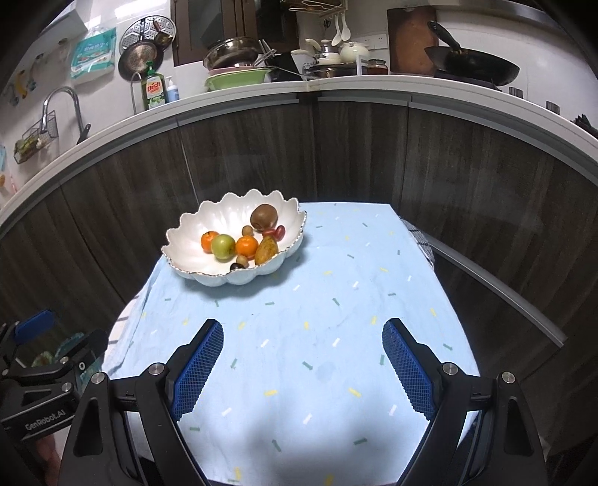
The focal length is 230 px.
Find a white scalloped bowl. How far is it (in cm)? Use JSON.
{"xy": [227, 217], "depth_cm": 51.9}
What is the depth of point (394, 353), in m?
0.10
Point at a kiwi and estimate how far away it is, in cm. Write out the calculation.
Position in the image: (264, 217)
Endpoints: (255, 228), (273, 207)
Size in pixels = √((273 - 255)² + (228 - 207)²) = 28 px
True size ≈ 5.9 cm
Distance = focal length · true size / size in pixels = 230 · 5.9 / 28 = 48.5 cm
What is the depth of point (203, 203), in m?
0.49
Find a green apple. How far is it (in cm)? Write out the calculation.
Position in the image: (223, 245)
Endpoints: (223, 234), (223, 260)
Size in pixels = 260 - 234 = 26 px
True size ≈ 4.9 cm
Distance = focal length · true size / size in pixels = 230 · 4.9 / 26 = 43.3 cm
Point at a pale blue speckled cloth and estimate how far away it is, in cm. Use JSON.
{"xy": [304, 400], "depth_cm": 22.9}
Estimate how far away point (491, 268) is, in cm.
39.6
